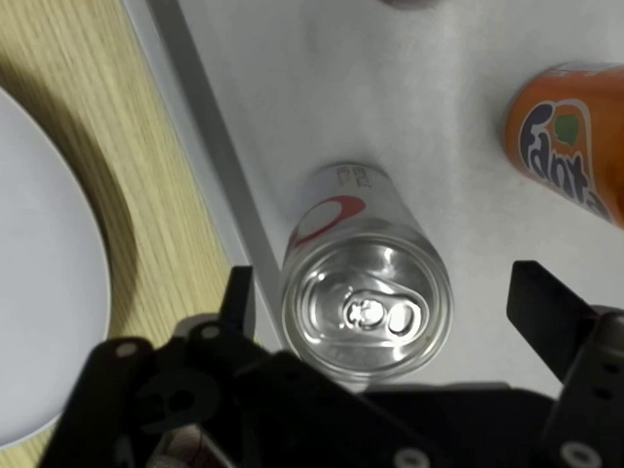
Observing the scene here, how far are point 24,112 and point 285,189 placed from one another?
13.0 centimetres

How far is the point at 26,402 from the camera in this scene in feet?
0.944

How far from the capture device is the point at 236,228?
0.238m

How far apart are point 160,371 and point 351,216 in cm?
8.1

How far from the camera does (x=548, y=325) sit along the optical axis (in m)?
0.137

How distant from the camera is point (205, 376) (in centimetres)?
10.4

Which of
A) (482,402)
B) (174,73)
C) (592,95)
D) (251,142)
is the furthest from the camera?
(251,142)

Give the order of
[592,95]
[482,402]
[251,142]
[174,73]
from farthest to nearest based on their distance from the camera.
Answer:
1. [251,142]
2. [174,73]
3. [592,95]
4. [482,402]

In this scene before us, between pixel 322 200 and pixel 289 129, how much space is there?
6.0 centimetres

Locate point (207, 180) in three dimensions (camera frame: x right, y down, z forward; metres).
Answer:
(-0.051, -0.026, 0.229)

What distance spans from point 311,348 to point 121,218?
15.2 centimetres

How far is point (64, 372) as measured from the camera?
27.9 cm

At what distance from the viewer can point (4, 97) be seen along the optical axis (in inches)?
8.55

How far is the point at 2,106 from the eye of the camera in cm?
22.4

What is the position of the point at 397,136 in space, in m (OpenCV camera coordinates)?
(0.042, -0.048, 0.236)

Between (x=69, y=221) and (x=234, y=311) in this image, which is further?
(x=69, y=221)

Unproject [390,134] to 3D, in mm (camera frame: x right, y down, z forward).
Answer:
(38, -49, 235)

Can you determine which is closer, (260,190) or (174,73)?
(174,73)

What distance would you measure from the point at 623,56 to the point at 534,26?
44 mm

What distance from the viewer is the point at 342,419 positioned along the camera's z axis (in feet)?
0.255

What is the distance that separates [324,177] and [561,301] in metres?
0.121

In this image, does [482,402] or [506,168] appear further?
[506,168]

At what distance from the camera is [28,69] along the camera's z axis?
0.750 ft
